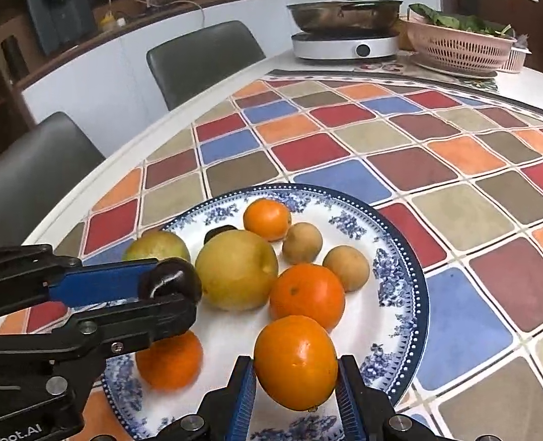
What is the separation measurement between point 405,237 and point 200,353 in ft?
0.522

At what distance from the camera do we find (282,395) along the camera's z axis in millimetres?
96

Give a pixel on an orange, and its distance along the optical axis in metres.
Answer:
(296, 363), 0.097 metres

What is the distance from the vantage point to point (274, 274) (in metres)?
0.176

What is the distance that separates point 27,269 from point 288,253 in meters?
0.154

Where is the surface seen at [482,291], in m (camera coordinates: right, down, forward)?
(0.135, 0.040, 0.163)

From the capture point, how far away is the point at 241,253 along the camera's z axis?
0.554 ft

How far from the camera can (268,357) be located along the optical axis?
0.332ft

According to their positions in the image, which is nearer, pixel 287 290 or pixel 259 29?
pixel 287 290

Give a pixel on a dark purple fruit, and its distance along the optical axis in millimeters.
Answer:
(170, 280), 126 millimeters

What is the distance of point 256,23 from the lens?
1404 millimetres

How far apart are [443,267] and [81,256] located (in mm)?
332

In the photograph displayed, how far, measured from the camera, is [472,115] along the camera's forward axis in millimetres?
353

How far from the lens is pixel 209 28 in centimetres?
79.6

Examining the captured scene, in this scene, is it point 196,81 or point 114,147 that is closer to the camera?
point 196,81

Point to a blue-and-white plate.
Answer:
[396,257]

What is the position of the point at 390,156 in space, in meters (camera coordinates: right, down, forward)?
(0.116, -0.068, 0.292)

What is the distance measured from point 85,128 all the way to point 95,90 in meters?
0.131

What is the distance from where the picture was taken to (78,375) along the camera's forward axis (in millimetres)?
73

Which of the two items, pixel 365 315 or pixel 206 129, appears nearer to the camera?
pixel 365 315
